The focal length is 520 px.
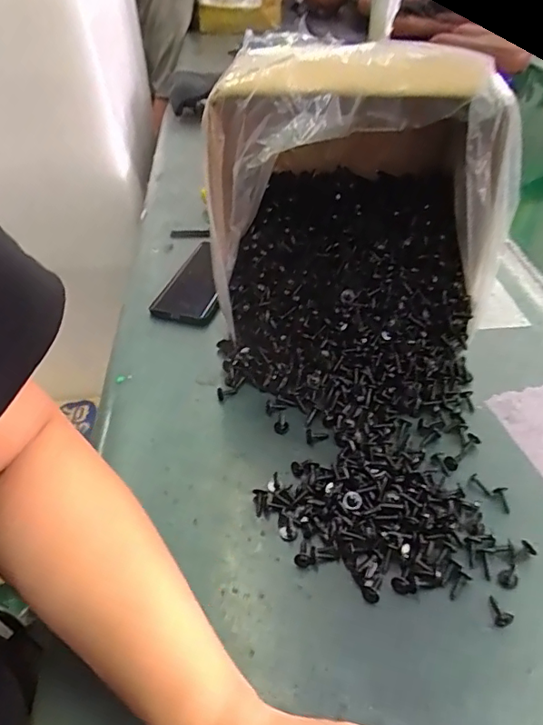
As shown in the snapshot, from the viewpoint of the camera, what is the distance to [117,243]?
31.79 inches

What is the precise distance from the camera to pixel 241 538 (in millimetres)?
406

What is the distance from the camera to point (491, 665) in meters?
0.335

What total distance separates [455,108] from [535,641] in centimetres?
41.5

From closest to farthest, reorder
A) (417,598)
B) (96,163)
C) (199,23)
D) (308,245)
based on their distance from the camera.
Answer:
(417,598), (308,245), (96,163), (199,23)

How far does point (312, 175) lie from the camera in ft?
1.984

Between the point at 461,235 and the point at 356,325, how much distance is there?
13.2 centimetres

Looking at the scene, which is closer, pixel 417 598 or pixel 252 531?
pixel 417 598

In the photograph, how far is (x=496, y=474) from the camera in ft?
1.440

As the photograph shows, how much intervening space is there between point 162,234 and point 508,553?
0.621 m

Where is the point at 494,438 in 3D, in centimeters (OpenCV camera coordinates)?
(20.2, 6.9, 47.5)

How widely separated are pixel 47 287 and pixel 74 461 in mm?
110

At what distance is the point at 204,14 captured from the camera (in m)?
1.736

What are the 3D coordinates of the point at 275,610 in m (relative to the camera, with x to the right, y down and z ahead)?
(0.003, 0.175, 0.368)

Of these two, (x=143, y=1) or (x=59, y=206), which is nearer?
(x=59, y=206)

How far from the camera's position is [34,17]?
74.1 cm

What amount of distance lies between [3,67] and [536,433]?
33.93 inches

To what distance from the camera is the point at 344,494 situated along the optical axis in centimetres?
41.9

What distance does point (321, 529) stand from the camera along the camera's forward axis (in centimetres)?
40.5

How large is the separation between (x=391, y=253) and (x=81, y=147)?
53.5 centimetres

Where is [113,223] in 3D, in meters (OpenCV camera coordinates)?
(-0.246, -0.216, 0.817)

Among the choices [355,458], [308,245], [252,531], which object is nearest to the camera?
[252,531]

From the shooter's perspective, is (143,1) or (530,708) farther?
(143,1)
